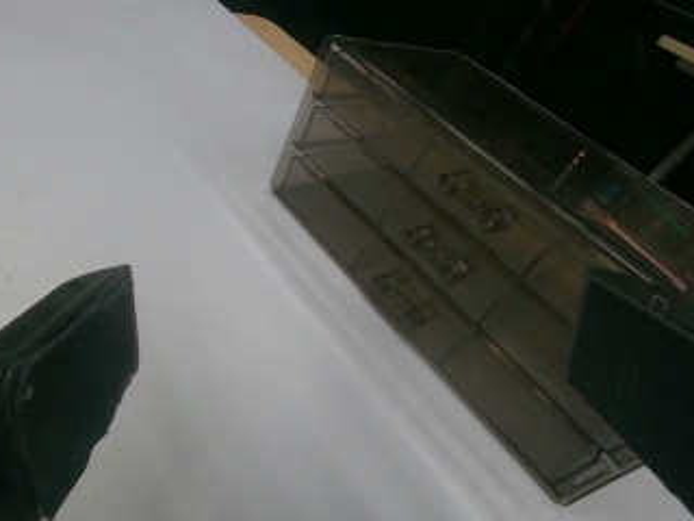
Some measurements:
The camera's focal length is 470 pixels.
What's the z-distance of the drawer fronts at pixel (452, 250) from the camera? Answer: about 0.230 m
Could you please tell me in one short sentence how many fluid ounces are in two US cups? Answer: There are 16 US fluid ounces in two US cups.
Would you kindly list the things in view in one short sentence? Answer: In view are a see-through smoky drawer unit with handles, a white surface and two dark gripper fingers.
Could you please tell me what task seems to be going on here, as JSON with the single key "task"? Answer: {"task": "The gripper seems to be approaching a small drawer unit, possibly to open or close a drawer."}
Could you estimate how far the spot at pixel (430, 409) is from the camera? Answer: about 0.232 m
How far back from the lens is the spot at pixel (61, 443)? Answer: about 0.060 m
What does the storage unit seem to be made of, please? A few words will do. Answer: Clear, smoky-tinted plastic
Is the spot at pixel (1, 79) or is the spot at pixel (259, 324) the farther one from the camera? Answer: the spot at pixel (1, 79)
